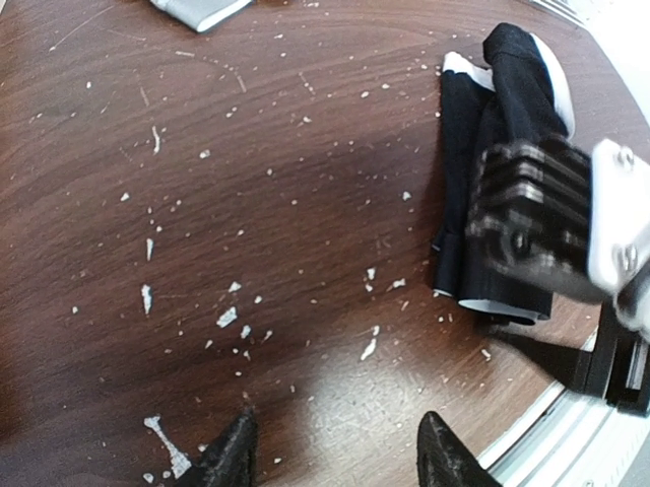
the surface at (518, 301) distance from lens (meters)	0.158
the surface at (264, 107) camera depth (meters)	0.173
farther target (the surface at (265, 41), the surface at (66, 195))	surface at (265, 41)
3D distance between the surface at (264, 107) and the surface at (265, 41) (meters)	0.056
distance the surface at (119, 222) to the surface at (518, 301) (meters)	0.200
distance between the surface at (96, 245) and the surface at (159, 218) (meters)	0.033
